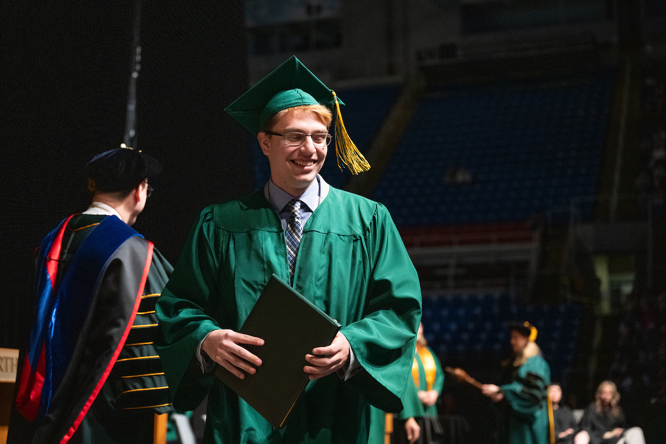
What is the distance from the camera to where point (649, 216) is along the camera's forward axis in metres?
10.3

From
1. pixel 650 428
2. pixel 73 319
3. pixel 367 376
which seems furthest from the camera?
pixel 650 428

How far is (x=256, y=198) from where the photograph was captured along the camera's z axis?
1812mm

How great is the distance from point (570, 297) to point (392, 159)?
5743 mm

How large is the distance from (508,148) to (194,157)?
39.8 ft

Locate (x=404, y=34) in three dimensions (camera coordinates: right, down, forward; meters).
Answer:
(1.75, -4.57, 17.28)

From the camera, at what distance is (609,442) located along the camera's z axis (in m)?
6.40

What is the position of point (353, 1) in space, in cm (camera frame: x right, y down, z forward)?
(52, -546, 1755)

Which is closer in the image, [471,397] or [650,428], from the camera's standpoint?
[650,428]

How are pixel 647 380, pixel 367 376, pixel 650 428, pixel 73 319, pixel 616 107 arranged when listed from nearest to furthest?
1. pixel 367 376
2. pixel 73 319
3. pixel 650 428
4. pixel 647 380
5. pixel 616 107

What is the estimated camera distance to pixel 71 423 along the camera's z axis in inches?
86.5

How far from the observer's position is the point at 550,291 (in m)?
11.2

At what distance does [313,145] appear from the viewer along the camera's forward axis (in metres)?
1.72

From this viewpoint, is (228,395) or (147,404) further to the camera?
(147,404)

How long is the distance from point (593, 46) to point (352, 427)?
1553 cm

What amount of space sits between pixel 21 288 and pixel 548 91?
14.7 metres

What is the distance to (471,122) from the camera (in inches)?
612

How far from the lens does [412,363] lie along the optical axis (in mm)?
1712

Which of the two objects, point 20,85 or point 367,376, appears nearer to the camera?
point 367,376

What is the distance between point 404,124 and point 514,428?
38.0 feet

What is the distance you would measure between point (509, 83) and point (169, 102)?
1461 cm

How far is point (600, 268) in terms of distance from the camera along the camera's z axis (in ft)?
39.3

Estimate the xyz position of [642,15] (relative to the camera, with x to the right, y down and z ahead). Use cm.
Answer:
(692, -462, 1584)
